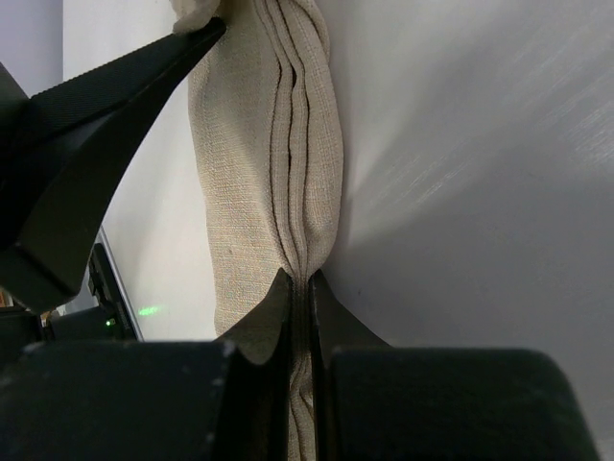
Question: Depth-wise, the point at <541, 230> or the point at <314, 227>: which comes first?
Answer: the point at <541, 230>

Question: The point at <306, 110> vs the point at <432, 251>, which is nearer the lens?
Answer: the point at <432, 251>

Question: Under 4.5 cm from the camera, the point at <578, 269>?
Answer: nope

